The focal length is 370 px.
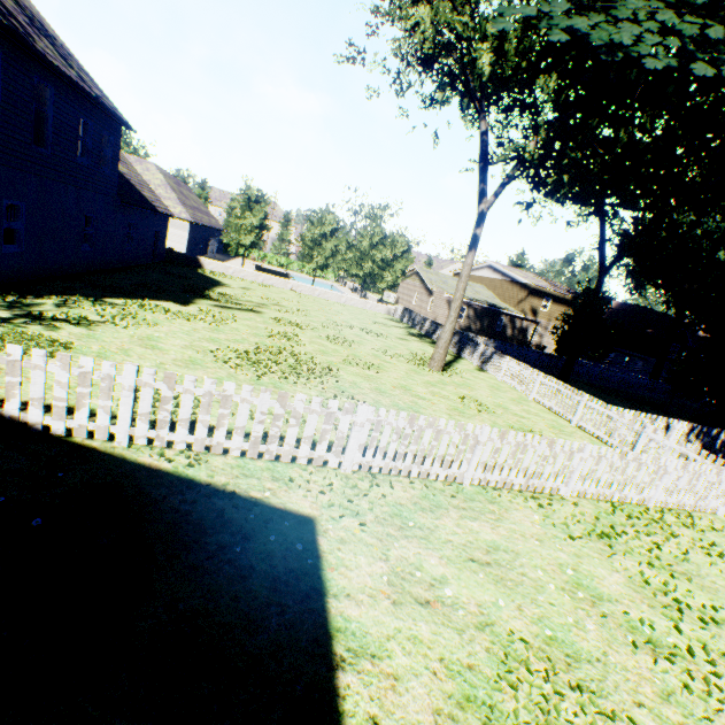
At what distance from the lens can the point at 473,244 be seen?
1566 centimetres

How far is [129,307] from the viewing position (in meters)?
12.8

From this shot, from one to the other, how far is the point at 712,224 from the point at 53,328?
5677cm

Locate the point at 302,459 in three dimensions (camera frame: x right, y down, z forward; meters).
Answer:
(-1.02, 1.64, 6.25)

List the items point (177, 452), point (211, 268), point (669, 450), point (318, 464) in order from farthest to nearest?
point (211, 268) → point (669, 450) → point (318, 464) → point (177, 452)

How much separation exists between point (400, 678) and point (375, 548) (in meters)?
1.58

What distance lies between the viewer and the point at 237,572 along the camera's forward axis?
13.1 feet

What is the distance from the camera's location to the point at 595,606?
498 centimetres

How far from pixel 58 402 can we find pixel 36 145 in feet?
42.4

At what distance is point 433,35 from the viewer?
39.4 feet

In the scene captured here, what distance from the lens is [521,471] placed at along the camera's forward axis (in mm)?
7390

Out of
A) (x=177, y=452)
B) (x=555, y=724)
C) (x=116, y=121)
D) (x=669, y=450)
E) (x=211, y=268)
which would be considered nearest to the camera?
(x=555, y=724)

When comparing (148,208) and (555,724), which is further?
(148,208)

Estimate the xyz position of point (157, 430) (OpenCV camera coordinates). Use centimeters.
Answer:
(-310, 103, 558)

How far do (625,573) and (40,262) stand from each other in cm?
1907

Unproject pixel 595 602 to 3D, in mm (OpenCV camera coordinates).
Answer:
(3212, 3307, 5041)

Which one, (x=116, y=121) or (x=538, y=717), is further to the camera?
(x=116, y=121)

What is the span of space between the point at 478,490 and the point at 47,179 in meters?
17.0

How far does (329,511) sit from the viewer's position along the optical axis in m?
5.37

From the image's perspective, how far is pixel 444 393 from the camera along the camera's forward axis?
1340cm

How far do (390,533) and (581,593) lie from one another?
2.80 metres

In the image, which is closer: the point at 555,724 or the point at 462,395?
the point at 555,724

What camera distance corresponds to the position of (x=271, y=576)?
4.06m
